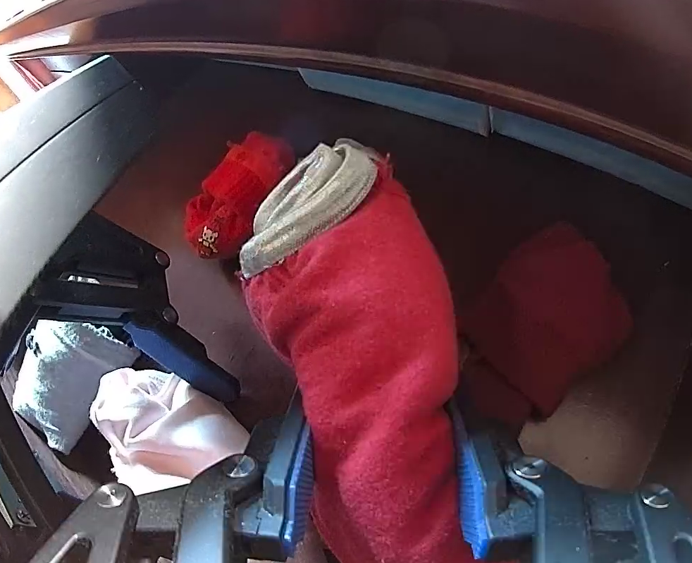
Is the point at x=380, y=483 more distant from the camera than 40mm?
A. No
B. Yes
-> B. Yes
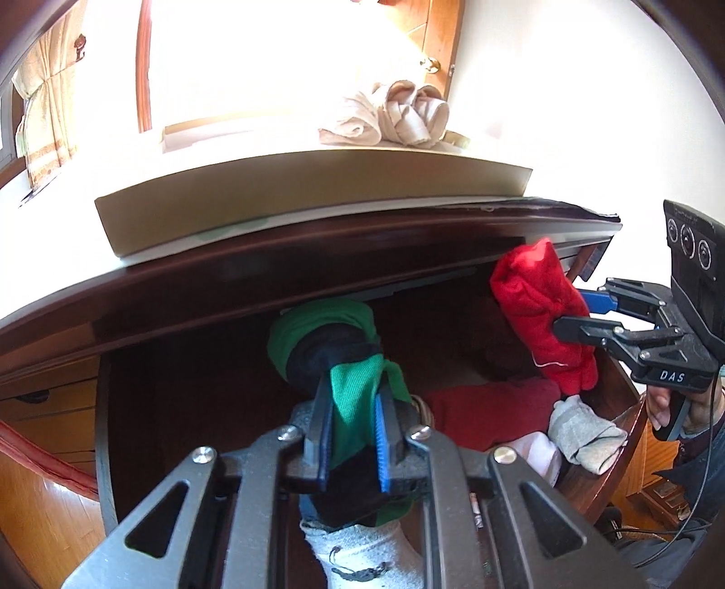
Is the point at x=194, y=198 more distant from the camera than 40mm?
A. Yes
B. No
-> A. Yes
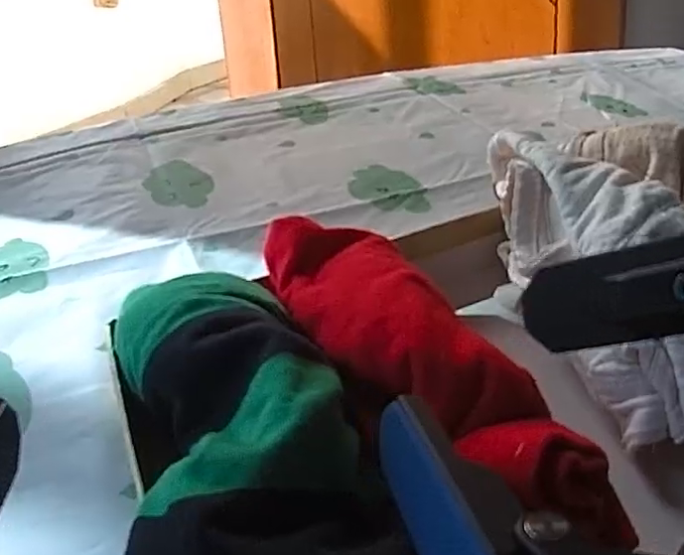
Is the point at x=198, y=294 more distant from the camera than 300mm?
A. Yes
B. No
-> B. No
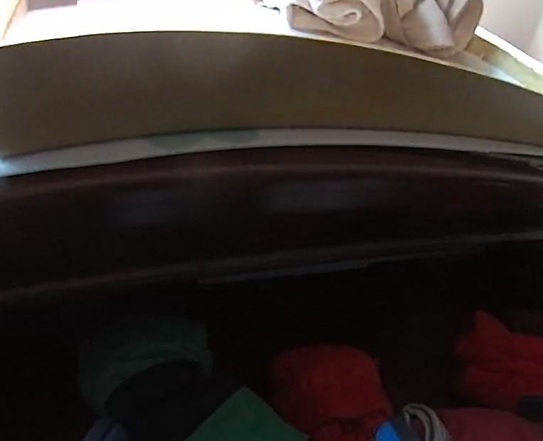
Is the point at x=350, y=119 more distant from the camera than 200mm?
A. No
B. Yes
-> A. No
